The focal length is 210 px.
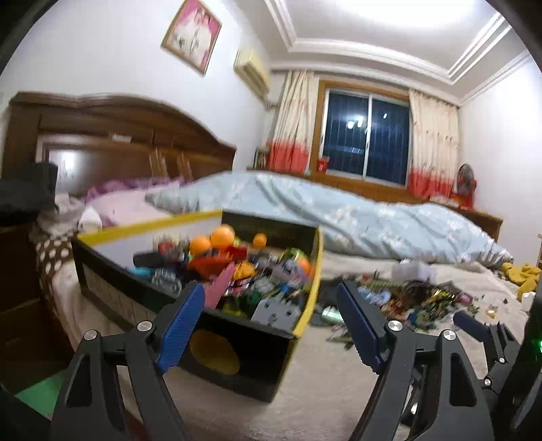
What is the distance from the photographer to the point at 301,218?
825 mm

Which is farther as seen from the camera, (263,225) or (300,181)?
(300,181)

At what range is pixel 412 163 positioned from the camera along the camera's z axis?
7.708 ft

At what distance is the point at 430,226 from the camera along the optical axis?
28.66 inches

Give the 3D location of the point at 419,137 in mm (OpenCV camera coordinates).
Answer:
(2113, -1295, 2210)

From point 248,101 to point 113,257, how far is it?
2547mm

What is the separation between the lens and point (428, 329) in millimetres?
250

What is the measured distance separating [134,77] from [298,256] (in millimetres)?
1336

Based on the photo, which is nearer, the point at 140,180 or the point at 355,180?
the point at 140,180

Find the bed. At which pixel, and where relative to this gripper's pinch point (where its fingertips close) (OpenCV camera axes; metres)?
[237,400], offset (-0.031, 0.128, 0.014)

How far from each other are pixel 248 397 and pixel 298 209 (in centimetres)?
75.9

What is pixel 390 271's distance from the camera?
536 mm

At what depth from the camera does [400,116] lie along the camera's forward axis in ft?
7.903

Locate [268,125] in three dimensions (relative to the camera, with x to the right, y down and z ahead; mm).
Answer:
(-47, -1529, 2847)

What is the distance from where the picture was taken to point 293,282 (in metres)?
0.255

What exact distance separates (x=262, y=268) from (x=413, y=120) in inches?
127.62

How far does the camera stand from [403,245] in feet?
2.144

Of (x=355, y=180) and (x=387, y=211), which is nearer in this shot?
(x=387, y=211)
